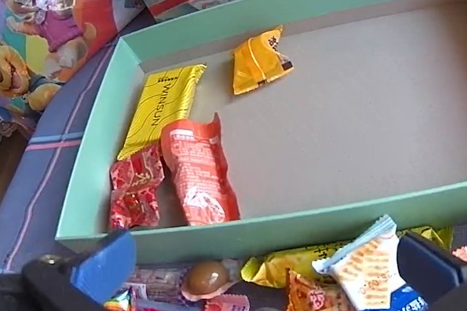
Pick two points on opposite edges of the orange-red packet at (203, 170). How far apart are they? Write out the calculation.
Real size ≈ 4.5 cm
Edge pixels: (173, 177), (227, 165)
Apparent size = √((227 - 173)² + (177 - 165)²) = 55 px
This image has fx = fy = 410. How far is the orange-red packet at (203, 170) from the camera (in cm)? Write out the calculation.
Distance from the camera = focal length · real size / apparent size = 410 · 4.5 / 55 = 33.5 cm
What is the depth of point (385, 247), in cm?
21.1
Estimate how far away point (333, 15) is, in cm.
39.5
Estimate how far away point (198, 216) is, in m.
0.294
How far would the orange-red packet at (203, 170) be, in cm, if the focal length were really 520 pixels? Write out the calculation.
Distance from the camera = focal length · real size / apparent size = 520 · 4.5 / 55 = 42.5 cm
